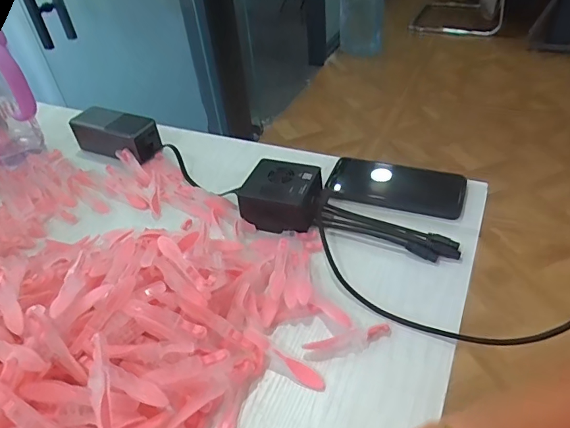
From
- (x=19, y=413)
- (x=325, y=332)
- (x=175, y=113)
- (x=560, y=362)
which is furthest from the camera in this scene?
(x=175, y=113)

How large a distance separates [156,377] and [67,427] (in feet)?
0.218

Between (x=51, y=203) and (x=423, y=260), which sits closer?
(x=423, y=260)

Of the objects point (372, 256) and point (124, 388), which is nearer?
point (124, 388)

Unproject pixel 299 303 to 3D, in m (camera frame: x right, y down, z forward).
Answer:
(0.013, 0.081, 0.400)

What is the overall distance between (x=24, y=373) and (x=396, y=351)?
0.952ft

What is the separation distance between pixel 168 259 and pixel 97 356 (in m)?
0.117

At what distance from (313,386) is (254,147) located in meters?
0.375

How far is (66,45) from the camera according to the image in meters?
1.902

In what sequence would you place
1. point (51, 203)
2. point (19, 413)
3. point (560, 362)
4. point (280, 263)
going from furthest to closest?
point (560, 362)
point (51, 203)
point (280, 263)
point (19, 413)

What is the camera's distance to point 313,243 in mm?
474

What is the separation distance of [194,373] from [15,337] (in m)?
0.142

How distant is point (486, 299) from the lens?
4.526 ft

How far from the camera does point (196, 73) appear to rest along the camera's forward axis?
1.641 meters

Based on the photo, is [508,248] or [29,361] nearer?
[29,361]

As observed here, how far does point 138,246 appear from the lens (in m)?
0.474

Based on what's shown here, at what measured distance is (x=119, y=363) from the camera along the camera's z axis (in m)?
0.346

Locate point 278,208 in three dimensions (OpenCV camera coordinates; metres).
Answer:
(-0.007, -0.006, 0.474)

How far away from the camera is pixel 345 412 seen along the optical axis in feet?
1.119

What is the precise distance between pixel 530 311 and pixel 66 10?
6.789ft

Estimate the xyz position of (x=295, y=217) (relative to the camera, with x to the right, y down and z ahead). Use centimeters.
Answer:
(1.1, 0.4, 47.8)

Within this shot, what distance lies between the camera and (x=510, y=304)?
4.394 feet

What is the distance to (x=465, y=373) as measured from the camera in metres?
1.135
